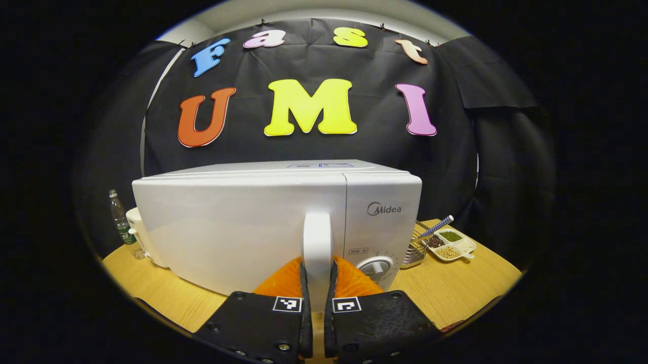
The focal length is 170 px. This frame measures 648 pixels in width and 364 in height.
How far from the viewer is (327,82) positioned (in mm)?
528

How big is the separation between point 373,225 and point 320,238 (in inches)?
1.96

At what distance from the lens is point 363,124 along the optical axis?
557 millimetres

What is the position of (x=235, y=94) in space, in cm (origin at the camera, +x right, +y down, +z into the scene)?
(-35.6, -41.6, 48.8)

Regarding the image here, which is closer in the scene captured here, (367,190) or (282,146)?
(367,190)

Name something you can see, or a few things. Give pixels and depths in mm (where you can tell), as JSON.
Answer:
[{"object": "small wire basket", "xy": [415, 250]}, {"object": "green label", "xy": [127, 235]}, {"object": "boxy white microwave oven", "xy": [263, 222], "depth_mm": 115}, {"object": "light wooden table", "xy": [455, 288]}, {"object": "checked handle", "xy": [437, 226], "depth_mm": 236}]

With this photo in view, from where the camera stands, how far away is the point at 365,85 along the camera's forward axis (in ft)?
1.774

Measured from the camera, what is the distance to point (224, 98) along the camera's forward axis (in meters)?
0.481

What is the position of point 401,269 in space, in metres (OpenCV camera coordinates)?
(0.164, 0.201, 0.267)

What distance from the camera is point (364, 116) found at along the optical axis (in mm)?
556

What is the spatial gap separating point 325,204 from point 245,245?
8.1 cm

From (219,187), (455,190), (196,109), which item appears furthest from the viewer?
(455,190)

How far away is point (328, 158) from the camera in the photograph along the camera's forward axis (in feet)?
1.837

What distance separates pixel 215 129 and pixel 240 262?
23.71 inches

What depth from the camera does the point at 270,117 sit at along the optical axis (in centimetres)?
52.5

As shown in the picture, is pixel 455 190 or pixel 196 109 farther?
pixel 455 190

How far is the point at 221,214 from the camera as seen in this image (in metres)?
0.112

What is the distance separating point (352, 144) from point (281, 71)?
0.468 m
